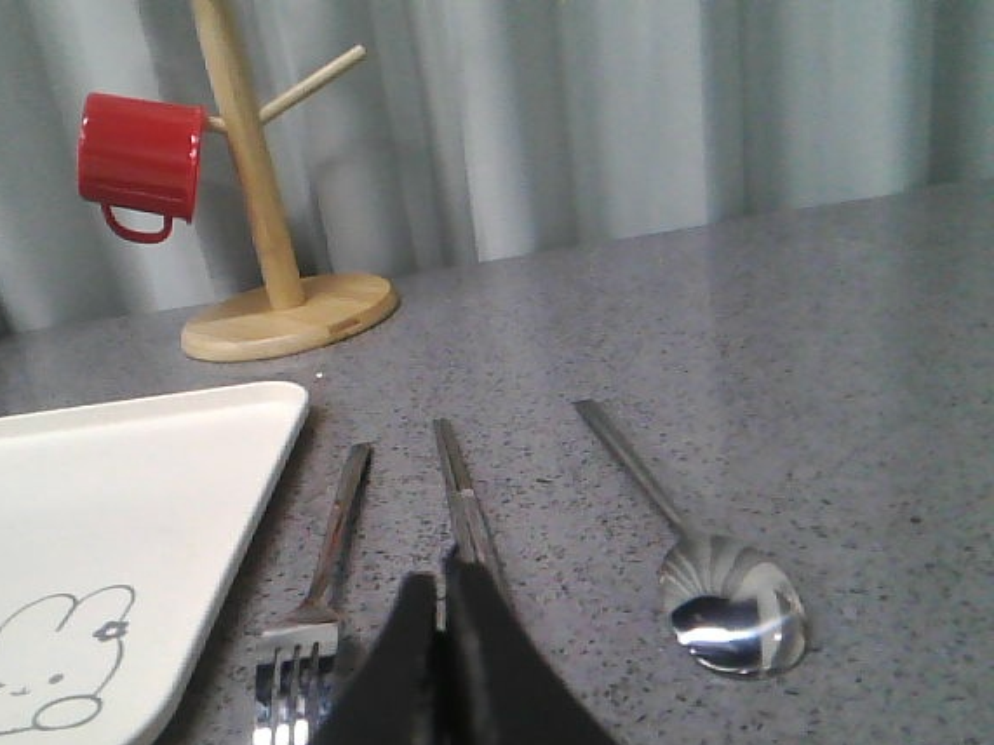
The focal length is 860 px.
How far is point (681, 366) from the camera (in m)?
0.414
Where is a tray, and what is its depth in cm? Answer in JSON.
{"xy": [63, 547], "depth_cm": 35.1}
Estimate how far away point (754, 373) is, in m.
0.394
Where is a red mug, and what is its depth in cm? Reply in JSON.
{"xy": [136, 143], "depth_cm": 49.9}
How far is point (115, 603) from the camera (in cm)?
30.7
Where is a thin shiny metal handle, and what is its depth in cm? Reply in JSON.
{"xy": [608, 434], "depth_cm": 35.2}
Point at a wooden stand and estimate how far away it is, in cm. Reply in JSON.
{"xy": [291, 314], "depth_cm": 56.8}
